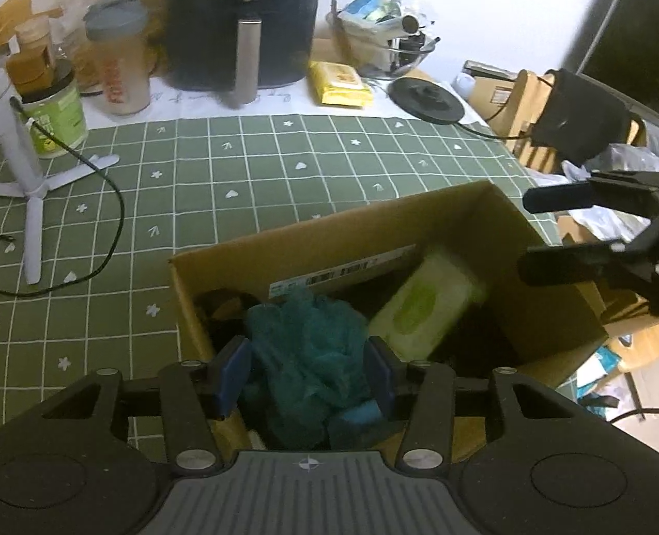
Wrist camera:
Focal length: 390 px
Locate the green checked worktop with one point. (260,161)
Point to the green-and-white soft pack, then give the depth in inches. (425,311), 11.6in
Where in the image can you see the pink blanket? not in the image
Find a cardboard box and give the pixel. (337,229)
